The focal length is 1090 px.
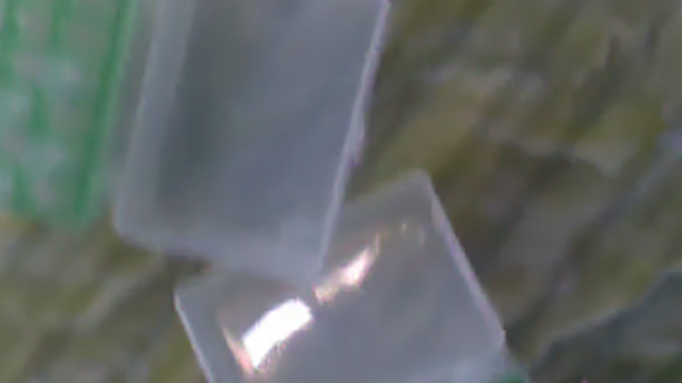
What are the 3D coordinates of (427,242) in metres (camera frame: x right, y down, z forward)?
(0.046, 0.027, 0.569)

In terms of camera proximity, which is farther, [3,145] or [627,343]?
[627,343]

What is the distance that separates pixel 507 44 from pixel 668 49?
3.22 inches

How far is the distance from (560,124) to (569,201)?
0.04 metres

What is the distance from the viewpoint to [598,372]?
0.57 meters

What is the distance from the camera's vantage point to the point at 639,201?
22.06 inches

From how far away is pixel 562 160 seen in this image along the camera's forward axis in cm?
56.0

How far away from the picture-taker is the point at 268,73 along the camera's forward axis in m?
0.56

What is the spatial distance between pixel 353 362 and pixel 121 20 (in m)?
0.24

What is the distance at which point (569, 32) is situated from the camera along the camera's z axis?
21.73 inches

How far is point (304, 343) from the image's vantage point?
577 millimetres

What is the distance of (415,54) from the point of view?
557 mm

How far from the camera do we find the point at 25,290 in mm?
582

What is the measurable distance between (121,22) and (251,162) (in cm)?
15.4

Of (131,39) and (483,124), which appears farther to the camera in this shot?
(483,124)

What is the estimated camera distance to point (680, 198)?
1.834 feet

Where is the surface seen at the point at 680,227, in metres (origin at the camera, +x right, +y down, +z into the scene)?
(0.177, 0.019, 0.561)

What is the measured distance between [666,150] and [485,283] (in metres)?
0.12

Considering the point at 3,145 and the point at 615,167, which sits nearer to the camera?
the point at 3,145

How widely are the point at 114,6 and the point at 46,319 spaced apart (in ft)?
0.72

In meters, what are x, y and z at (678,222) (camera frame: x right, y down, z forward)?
(0.176, 0.016, 0.561)
